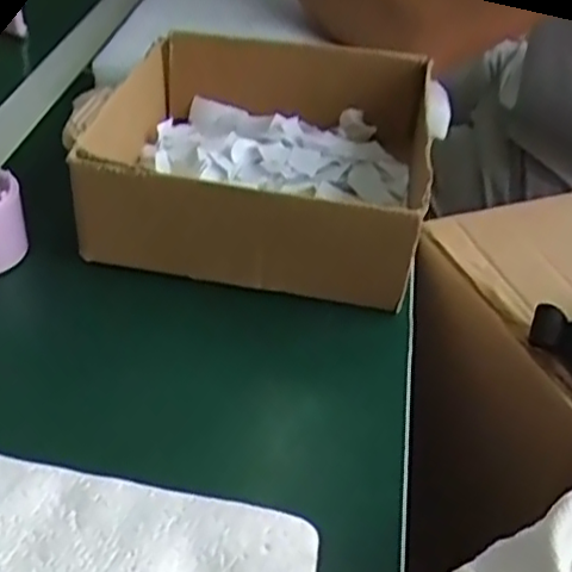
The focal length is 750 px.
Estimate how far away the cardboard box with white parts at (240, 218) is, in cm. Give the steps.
Edges: (68, 170), (431, 170)
Actual size ≈ 23.9 cm
Size in pixels = 431 - 68 = 363 px
Depth = focal length · actual size / size in pixels = 750 · 23.9 / 363 = 49.4 cm
